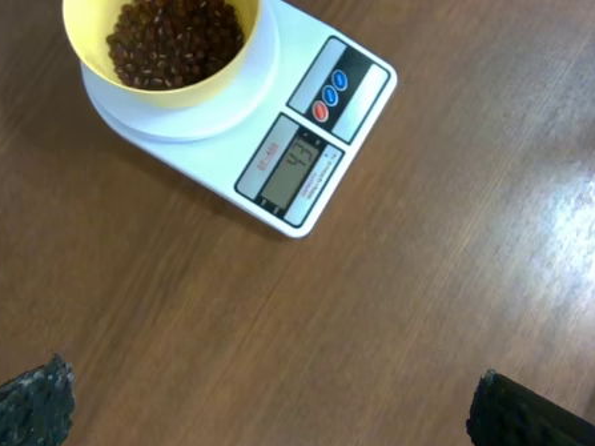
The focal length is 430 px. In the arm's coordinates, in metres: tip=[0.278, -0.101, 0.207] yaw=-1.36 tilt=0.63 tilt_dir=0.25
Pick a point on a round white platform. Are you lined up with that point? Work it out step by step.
Round white platform: at (200, 121)
Going straight down, the gripper lands at: (283, 341)
Gap right in the picture ≈ -0.059 m
Gap up in the picture ≈ 0.150 m
Picture right, in the arm's axes = (cos(yaw), sin(yaw)) = (cos(-1.36), sin(-1.36)) = (0.209, -0.978)
Picture up, in the arm's axes = (-sin(yaw), cos(yaw)) = (0.978, 0.209)
Move = gap right × picture right + gap up × picture up = -0.059 × (0.209, -0.978) + 0.150 × (0.978, 0.209) = (0.134, 0.089) m
Goal = tip + move = (0.278, -0.101) + (0.134, 0.089) = (0.412, -0.012) m
Length of the move = √(0.134² + 0.089²) = 0.161 m
Lined up (within 0.02 m)? 0.161 ≥ 0.02, so no
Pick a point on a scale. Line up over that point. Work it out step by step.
Scale: at (265, 144)
Going straight down, the gripper lands at: (283, 341)
Gap right in the picture ≈ -0.014 m
Gap up in the picture ≈ 0.139 m
Picture right, in the arm's axes = (cos(yaw), sin(yaw)) = (cos(-1.36), sin(-1.36)) = (0.209, -0.978)
Picture up, in the arm's axes = (-sin(yaw), cos(yaw)) = (0.978, 0.209)
Move = gap right × picture right + gap up × picture up = -0.014 × (0.209, -0.978) + 0.139 × (0.978, 0.209) = (0.133, 0.043) m
Goal = tip + move = (0.278, -0.101) + (0.133, 0.043) = (0.411, -0.058) m
Length of the move = √(0.133² + 0.043²) = 0.140 m
Lined up already (within 0.02 m)? 0.140 ≥ 0.02, so no
